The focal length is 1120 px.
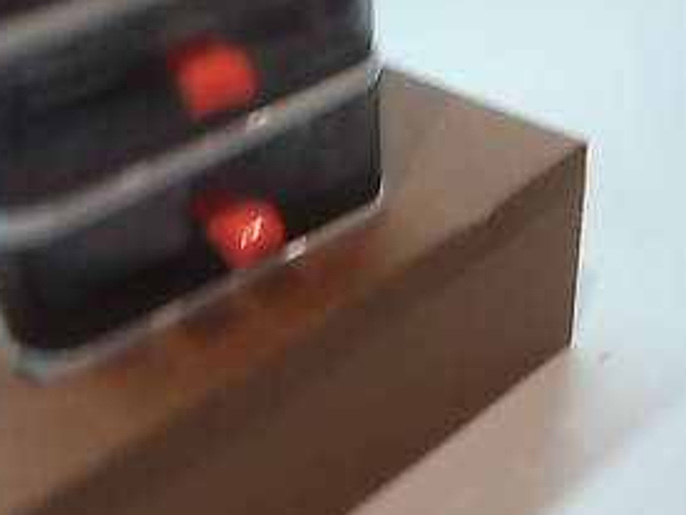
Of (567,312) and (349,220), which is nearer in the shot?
(349,220)

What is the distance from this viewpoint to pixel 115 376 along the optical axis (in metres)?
0.304

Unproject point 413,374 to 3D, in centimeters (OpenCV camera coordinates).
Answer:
(2.3, 3.9, 37.1)

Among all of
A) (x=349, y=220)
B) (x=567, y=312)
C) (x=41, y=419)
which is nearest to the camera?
(x=41, y=419)

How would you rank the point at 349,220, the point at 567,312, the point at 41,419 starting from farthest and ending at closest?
the point at 567,312, the point at 349,220, the point at 41,419

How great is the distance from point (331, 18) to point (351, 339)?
94 millimetres

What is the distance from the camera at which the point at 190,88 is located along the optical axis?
0.954ft

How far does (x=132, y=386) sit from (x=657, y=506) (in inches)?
7.12

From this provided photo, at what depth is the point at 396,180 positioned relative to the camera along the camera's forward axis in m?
0.377

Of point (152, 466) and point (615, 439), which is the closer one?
point (152, 466)

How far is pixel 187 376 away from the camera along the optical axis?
30.4 centimetres

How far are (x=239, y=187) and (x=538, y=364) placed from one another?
0.517 ft

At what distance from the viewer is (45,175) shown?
279 mm

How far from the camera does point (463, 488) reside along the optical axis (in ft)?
1.254

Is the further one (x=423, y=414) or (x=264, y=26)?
(x=423, y=414)

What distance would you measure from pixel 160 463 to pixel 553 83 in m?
0.368

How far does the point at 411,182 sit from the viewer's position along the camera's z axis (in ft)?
1.231

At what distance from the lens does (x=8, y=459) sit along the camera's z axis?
0.281 metres

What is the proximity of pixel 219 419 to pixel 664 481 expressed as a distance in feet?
0.530

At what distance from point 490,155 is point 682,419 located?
0.382 ft

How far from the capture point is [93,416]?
0.292 m

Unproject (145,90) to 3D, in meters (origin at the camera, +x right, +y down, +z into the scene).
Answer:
(-0.051, -0.043, 0.289)

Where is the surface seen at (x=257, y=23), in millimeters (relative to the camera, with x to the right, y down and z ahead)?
(-23, -62, 301)
